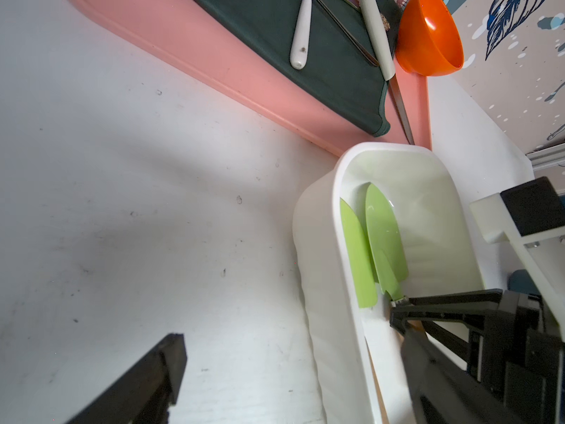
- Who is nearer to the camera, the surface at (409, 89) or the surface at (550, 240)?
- the surface at (550, 240)
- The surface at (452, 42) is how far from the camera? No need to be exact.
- 33 centimetres
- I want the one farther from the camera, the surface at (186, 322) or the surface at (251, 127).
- the surface at (251, 127)
